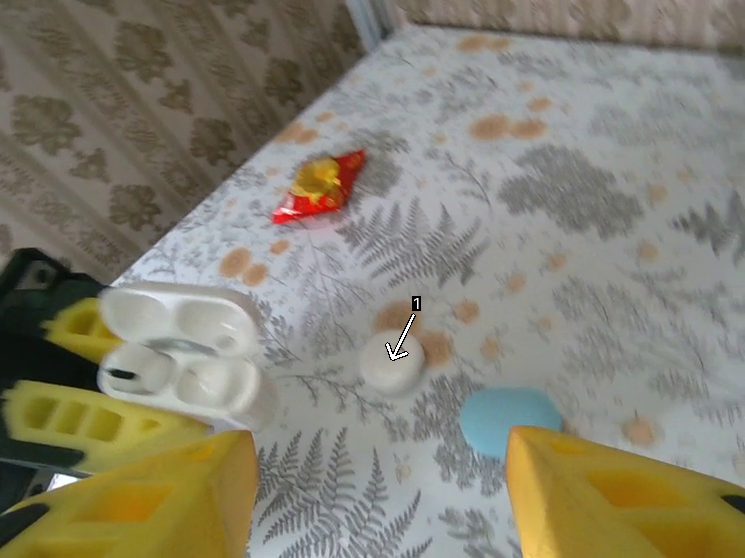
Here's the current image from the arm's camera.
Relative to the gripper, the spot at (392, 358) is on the right.
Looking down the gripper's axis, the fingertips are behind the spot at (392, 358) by 8.1 inches.
